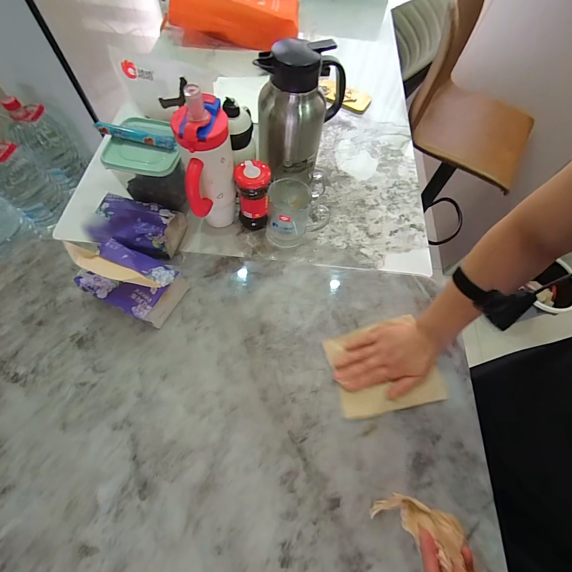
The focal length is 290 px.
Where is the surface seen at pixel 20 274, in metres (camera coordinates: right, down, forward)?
(-0.501, -0.022, 0.545)

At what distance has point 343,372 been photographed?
495mm

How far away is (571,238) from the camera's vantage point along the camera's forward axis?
1.167ft

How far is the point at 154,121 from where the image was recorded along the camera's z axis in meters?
0.55

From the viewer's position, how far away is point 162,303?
0.49m

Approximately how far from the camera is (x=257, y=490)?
426 mm

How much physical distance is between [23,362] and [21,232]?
1.15m

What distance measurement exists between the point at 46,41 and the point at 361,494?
5.610 feet

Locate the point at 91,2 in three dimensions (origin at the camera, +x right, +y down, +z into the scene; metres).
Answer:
(-1.215, -1.766, 1.803)

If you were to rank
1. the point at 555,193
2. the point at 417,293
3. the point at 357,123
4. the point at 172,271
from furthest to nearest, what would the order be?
the point at 357,123 → the point at 417,293 → the point at 172,271 → the point at 555,193

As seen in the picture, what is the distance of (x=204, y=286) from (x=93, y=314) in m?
0.20

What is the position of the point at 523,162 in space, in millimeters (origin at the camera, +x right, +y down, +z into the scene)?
(878, -455, 1067)

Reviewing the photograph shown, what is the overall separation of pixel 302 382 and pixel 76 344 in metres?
0.40

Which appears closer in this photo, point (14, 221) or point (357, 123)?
point (357, 123)

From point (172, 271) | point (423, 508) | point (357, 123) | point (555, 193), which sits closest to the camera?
point (555, 193)

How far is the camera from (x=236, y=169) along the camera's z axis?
1.687ft

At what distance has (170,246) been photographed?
557 mm

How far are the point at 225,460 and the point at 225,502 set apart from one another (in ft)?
0.17

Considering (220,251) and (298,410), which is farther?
(220,251)

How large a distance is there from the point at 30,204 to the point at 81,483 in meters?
1.43

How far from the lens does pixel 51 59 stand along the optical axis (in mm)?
1149

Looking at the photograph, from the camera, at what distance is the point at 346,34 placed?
1.43 meters

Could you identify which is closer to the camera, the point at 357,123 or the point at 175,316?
the point at 175,316
